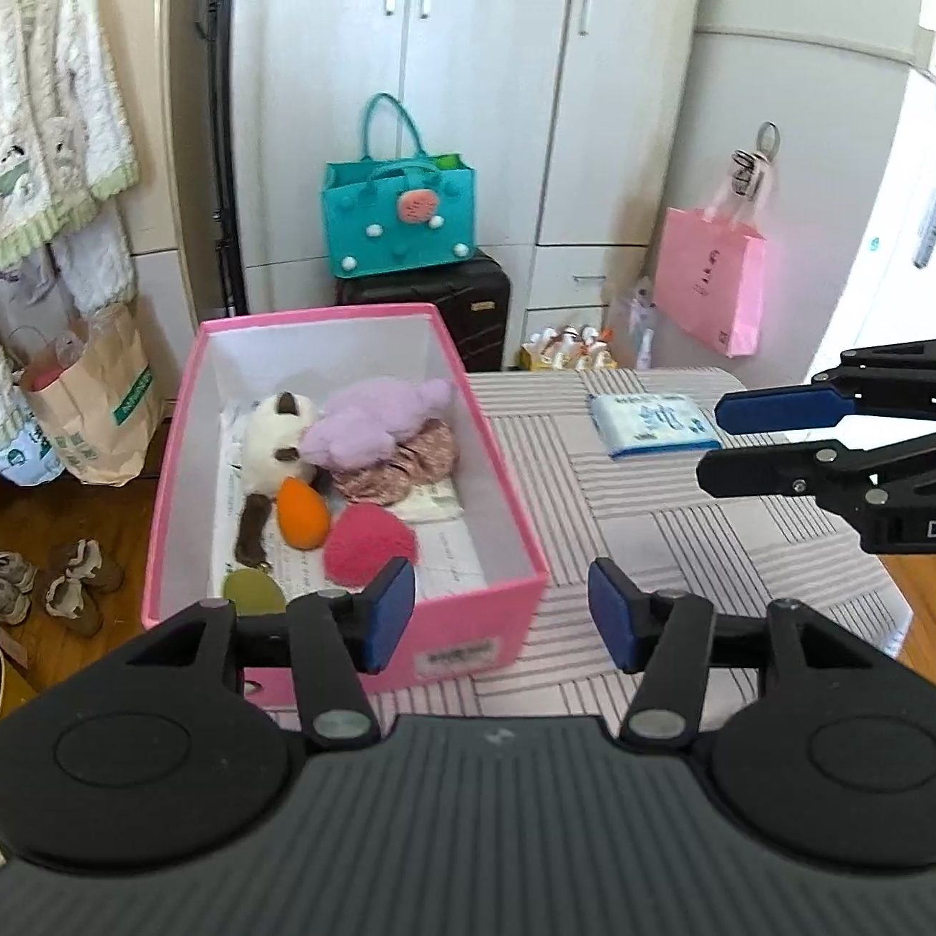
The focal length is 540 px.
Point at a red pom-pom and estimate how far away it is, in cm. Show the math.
Location: (367, 534)
Edge pixels: (323, 559), (406, 524)
Size in the image = √((406 − 323)² + (559 − 524)²) = 90 px
Real size ≈ 6.2 cm
Depth = focal length × real size / size in the image = 540 × 6.2 / 90 = 37.2 cm
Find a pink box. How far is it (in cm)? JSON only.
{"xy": [315, 352], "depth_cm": 44.8}
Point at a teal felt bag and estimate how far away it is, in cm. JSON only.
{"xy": [391, 216], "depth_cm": 93.4}
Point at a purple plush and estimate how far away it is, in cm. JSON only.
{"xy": [375, 414], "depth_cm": 37.6}
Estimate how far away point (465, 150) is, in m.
1.06
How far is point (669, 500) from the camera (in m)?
0.47
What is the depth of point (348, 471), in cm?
36.1
